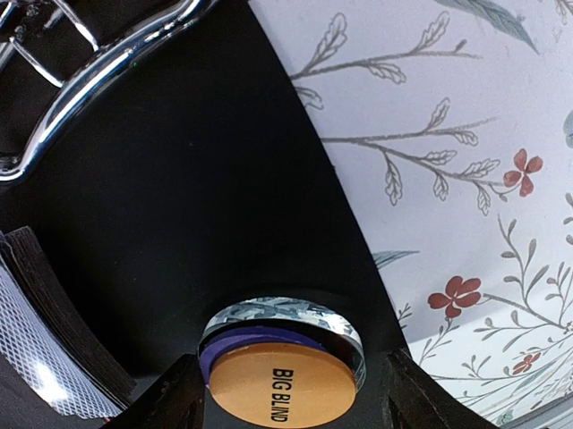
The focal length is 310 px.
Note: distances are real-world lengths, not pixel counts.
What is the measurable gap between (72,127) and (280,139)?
2.39 inches

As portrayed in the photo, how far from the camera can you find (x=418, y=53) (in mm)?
63

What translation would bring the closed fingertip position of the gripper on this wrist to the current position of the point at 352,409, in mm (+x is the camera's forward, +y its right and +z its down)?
(23, 28, 37)

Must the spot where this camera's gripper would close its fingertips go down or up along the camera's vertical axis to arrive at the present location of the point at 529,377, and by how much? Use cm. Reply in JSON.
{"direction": "down", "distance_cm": 3.6}

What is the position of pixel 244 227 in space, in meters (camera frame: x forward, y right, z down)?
(0.082, -0.012, 0.004)

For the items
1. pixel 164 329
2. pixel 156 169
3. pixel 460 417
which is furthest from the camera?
pixel 164 329

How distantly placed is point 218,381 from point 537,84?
0.133 metres

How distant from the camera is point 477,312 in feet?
0.302

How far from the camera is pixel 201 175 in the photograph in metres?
0.077

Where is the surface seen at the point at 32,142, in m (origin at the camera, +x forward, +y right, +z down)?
(0.065, -0.074, -0.020)

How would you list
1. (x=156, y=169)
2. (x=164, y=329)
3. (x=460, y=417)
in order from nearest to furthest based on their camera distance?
(x=460, y=417) < (x=156, y=169) < (x=164, y=329)

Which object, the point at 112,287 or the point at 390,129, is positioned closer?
the point at 390,129

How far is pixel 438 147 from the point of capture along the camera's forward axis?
7.1cm

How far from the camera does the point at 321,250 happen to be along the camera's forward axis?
0.084 meters

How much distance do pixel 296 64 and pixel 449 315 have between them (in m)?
0.093

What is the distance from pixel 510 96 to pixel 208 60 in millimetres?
80

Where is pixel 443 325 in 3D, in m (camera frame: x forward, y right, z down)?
(0.095, 0.056, 0.041)

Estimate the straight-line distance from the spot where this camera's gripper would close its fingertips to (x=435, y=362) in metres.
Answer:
0.059

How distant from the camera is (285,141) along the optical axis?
0.239 ft

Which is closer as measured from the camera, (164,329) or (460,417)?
(460,417)

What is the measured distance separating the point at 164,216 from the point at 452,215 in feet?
0.270

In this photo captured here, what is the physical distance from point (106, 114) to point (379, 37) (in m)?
0.073

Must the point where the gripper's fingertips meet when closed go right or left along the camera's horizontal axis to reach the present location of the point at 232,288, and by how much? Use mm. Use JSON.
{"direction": "left", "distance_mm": 19}

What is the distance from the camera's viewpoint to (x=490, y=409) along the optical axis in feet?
0.400

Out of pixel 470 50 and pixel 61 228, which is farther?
pixel 61 228

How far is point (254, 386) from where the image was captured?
86 mm

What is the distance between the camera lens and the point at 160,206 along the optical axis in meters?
0.081
